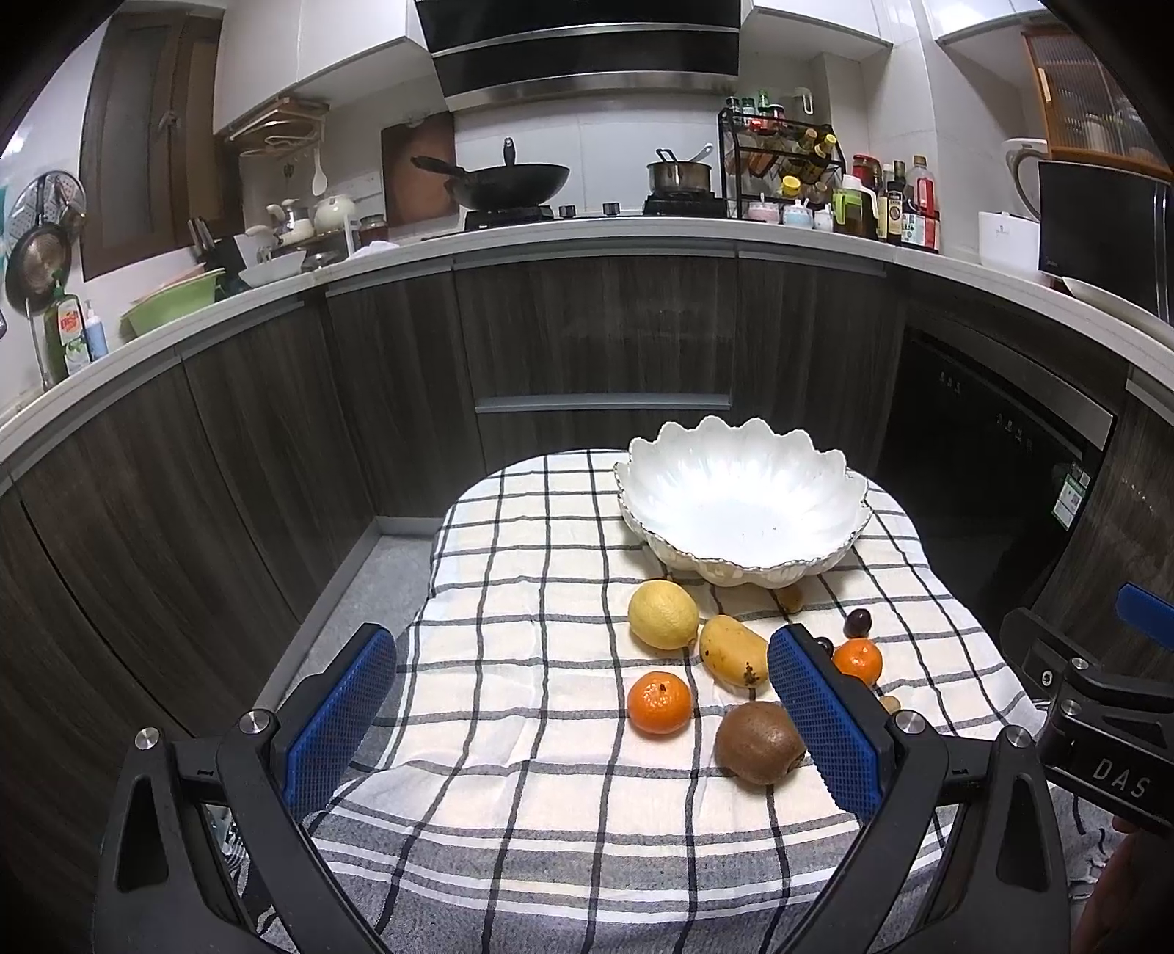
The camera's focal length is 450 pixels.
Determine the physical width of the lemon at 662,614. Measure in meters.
0.058 m
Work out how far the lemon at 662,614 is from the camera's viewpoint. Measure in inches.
13.7 in
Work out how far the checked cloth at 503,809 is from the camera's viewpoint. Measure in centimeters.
25.2 cm
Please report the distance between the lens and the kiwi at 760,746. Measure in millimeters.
240 mm
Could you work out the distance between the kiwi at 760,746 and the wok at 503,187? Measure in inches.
45.7 in
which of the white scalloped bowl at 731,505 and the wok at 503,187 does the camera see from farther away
the wok
